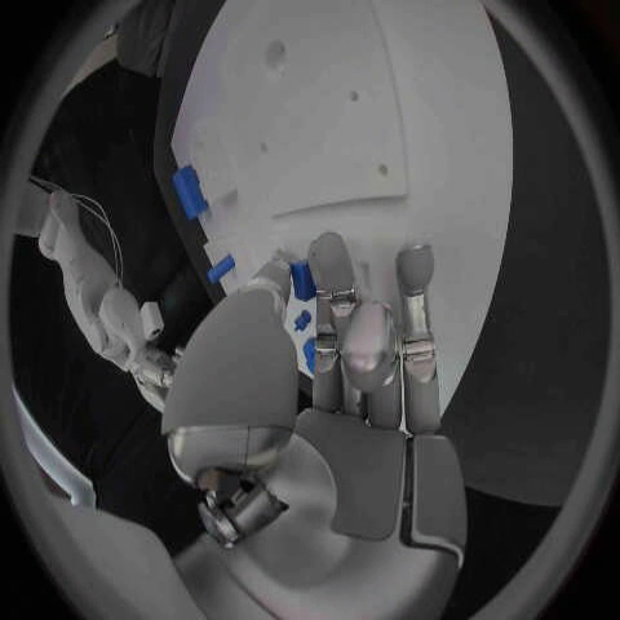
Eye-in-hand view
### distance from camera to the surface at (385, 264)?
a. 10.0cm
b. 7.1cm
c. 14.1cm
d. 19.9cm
a

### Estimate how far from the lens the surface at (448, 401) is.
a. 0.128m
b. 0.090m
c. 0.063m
a

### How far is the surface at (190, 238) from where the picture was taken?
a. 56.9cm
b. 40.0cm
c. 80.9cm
b

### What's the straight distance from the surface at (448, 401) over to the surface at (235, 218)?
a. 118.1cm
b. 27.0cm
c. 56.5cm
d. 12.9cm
b

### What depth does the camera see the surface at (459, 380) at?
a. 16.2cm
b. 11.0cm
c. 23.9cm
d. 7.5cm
b

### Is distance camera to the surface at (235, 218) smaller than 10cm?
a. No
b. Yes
a

